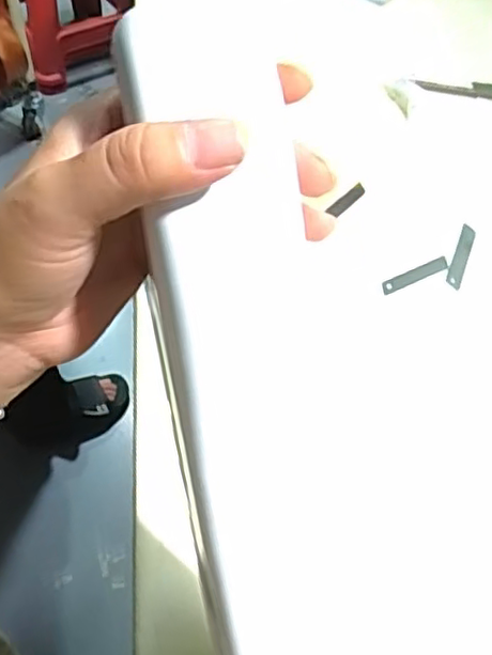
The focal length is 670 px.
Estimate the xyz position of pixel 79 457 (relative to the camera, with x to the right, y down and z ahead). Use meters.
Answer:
(-0.336, 0.264, 1.354)

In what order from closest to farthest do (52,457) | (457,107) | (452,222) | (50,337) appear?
(50,337) < (452,222) < (457,107) < (52,457)

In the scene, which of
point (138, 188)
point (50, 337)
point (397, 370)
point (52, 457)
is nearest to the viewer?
point (138, 188)

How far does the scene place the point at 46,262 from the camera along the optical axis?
0.182m

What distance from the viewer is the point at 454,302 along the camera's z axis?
682 millimetres

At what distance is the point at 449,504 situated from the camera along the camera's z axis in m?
0.591

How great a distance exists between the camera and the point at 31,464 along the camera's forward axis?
4.385ft

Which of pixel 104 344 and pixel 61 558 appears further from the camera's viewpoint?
pixel 104 344

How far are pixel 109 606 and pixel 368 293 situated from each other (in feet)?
2.641

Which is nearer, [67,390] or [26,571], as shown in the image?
[26,571]

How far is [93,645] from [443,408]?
2.655 ft

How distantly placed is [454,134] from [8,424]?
999 millimetres

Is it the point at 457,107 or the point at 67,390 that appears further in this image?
the point at 67,390

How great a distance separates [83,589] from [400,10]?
107.9cm

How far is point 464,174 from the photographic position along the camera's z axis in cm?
79.5

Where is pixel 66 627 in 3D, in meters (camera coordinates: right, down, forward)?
(-0.309, 0.518, 1.147)

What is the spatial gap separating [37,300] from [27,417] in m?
1.236

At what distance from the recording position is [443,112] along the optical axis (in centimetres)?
85.6

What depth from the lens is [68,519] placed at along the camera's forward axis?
1271 millimetres

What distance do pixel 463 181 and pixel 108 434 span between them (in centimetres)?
88.4

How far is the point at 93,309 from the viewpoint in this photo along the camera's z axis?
0.763 feet

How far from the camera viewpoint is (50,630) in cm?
114.3

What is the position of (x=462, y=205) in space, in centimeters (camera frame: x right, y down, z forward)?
(24.8, -13.9, 77.0)
